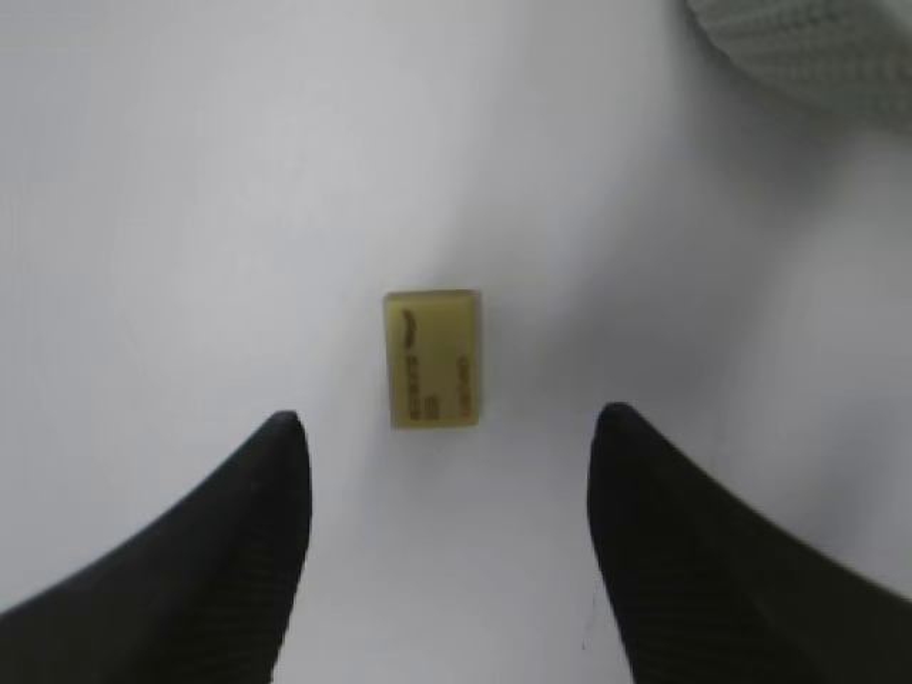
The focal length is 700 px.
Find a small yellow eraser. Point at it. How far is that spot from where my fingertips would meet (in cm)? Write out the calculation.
Where the fingertips would meet: at (452, 461), depth ≈ 12.1 cm
Small yellow eraser: at (432, 331), depth ≈ 15.8 cm
Forward = object depth - fingertip depth = 15.8 - 12.1 = 3.7 cm
Right of the fingertips ≈ -0.5 cm
Down from the fingertips ≈ -2.2 cm
Total distance = √(forward² + right² + down²) = √(3.7² + (-0.5)² + (-2.2)²) = 4.3 cm
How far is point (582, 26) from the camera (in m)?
0.153
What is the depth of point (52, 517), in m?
0.179
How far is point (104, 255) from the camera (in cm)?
16.4
